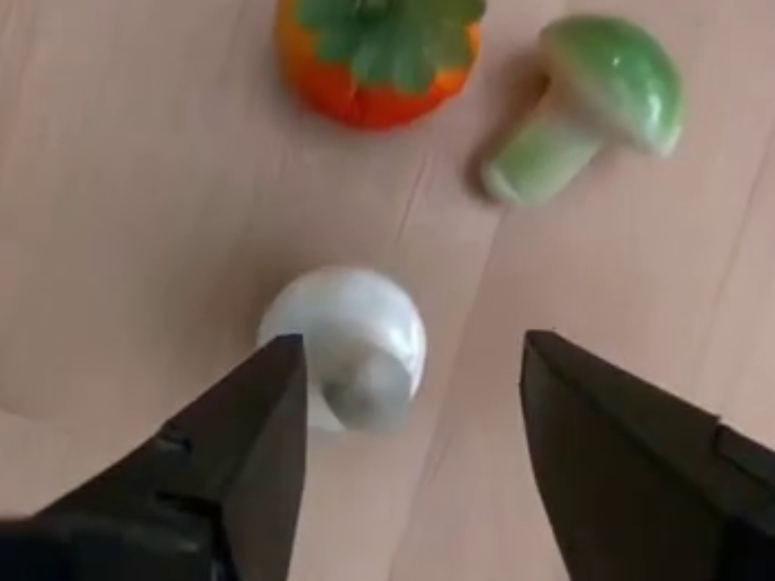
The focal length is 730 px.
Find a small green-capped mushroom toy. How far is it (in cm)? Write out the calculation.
Pixel: (613, 103)
Edge pixels: (567, 183), (635, 26)
Apparent span = sqrt((635 - 567)**2 + (183 - 26)**2) = 171 px
Actual span ~ 2.9 cm
Depth = focal length * actual span / apparent span = 730 * 2.9 / 171 = 12.4 cm
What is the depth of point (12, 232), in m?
0.138
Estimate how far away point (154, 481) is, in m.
0.064
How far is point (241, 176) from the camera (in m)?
0.140
